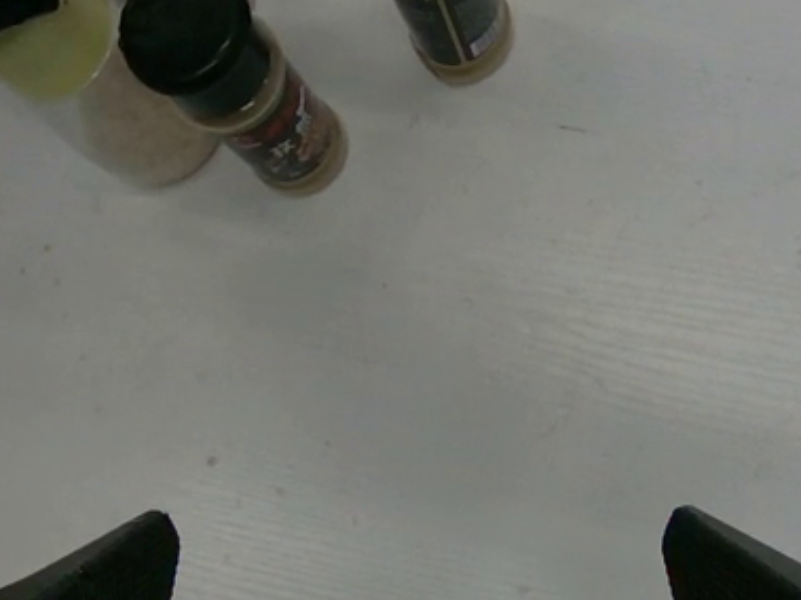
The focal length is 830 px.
Question: Distance from the end of the fingers to the black-capped jar at x=193, y=43, please. Round it.
Answer: 6 inches

